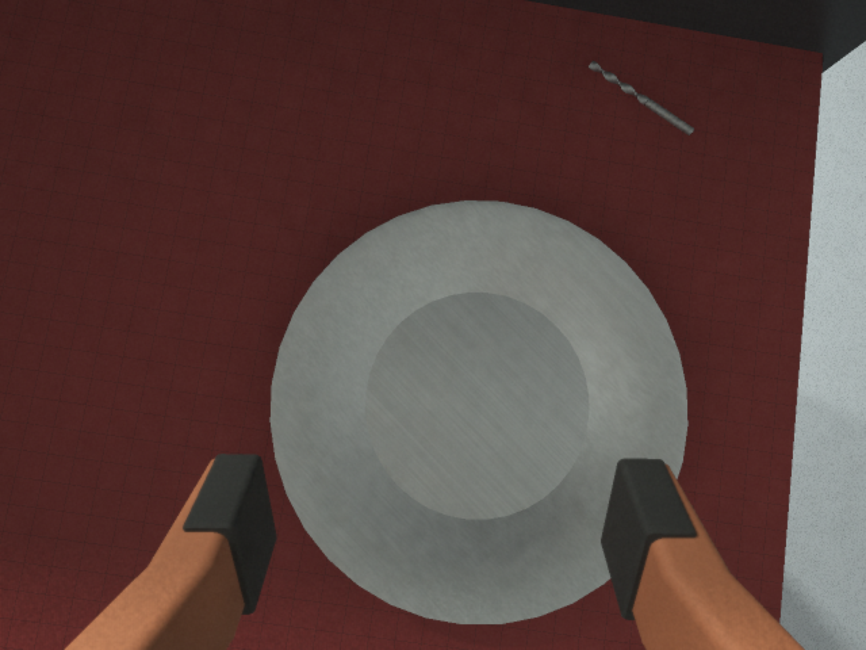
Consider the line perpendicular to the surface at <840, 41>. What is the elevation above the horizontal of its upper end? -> 0°.
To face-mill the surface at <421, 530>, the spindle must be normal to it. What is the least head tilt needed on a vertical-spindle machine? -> 23°.
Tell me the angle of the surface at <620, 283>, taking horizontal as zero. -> 23°.
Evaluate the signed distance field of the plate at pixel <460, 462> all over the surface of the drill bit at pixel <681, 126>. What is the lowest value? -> 8.3 cm.
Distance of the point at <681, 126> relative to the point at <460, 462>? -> 20.4 cm.
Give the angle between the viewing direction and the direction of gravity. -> 7°.
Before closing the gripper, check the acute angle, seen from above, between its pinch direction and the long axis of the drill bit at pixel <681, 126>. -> 34°.
